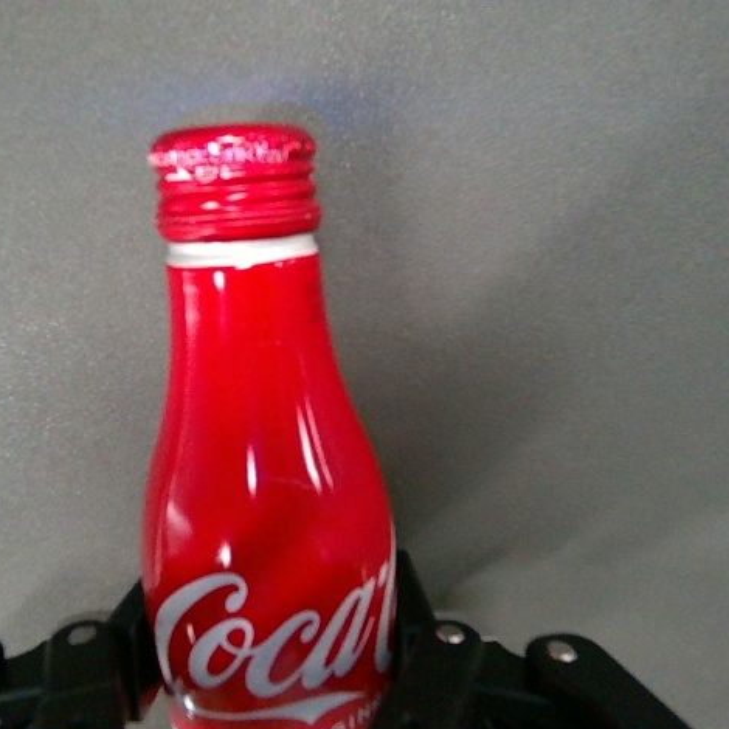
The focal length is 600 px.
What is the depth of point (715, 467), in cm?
13.9
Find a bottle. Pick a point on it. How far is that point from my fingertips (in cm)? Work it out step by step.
Where the fingertips would meet: pixel (276, 578), depth ≈ 15.5 cm
Bottle: pixel (270, 604), depth ≈ 10.4 cm
Ahead = object depth − fingertip depth = 10.4 − 15.5 = -5.1 cm
Right of the fingertips ≈ 0.2 cm
Down from the fingertips ≈ -1.3 cm
Distance = √(ahead² + right² + down²) = √((-5.1)² + 0.2² + (-1.3)²) = 5.3 cm
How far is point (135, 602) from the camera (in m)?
0.121
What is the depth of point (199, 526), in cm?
10.4
